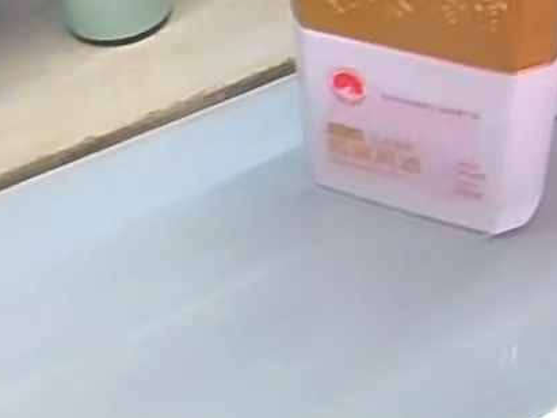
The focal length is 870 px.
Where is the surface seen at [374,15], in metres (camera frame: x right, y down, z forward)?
(0.038, -0.076, 0.342)

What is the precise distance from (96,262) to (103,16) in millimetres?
147

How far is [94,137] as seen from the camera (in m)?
0.457

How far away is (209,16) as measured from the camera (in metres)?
0.529

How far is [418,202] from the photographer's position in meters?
0.401

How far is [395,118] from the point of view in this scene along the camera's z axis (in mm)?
372

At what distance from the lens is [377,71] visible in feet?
1.181

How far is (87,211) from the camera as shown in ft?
1.480

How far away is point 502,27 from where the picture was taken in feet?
1.048

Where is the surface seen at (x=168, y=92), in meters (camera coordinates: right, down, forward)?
(-0.060, -0.064, 0.478)

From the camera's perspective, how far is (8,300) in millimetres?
443

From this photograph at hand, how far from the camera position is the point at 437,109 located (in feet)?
1.175

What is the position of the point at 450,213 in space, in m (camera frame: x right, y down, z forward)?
(0.078, 0.002, 0.397)
